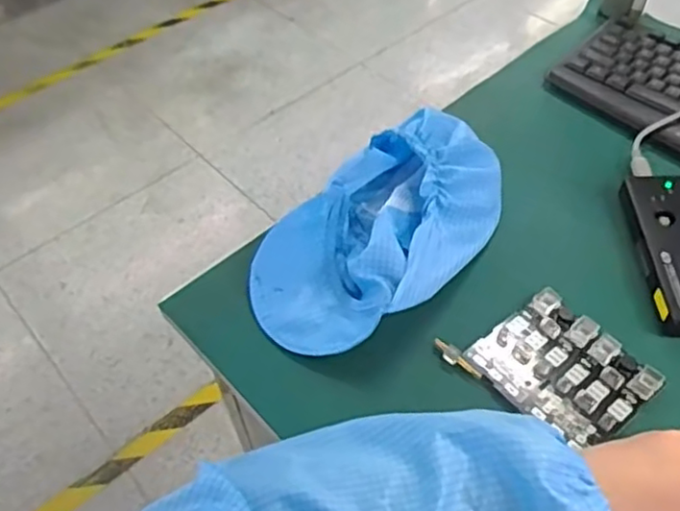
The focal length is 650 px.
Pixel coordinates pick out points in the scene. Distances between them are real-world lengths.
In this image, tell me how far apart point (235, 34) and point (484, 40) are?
78.3cm

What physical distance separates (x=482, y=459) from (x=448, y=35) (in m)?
1.88

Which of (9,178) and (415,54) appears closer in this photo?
(9,178)

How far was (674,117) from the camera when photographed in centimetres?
63.0

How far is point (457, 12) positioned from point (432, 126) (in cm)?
167.0

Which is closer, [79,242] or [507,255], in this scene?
[507,255]

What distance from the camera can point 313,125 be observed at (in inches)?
70.53

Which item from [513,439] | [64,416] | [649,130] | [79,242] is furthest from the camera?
[79,242]

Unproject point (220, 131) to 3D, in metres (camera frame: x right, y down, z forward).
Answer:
(-0.335, -0.349, 1.818)

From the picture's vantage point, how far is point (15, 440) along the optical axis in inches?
49.32

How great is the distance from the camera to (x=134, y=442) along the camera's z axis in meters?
1.25

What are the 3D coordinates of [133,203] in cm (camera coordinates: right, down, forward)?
(-51.9, -13.1, 162.6)

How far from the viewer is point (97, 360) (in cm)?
137.0

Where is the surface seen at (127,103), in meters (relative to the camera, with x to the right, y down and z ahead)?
(-0.604, -0.432, 1.841)

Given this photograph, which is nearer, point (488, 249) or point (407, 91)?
point (488, 249)

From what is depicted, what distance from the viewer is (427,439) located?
40.6 centimetres

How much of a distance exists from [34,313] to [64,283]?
0.09m

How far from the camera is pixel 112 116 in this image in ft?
5.96

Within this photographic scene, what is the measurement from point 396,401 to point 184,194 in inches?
49.00

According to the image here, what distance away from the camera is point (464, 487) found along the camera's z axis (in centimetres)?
38.7

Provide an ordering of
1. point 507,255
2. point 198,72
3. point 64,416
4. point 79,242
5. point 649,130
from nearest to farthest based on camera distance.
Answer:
point 507,255, point 649,130, point 64,416, point 79,242, point 198,72

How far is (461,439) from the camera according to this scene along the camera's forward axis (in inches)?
15.74

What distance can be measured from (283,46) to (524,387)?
5.590ft
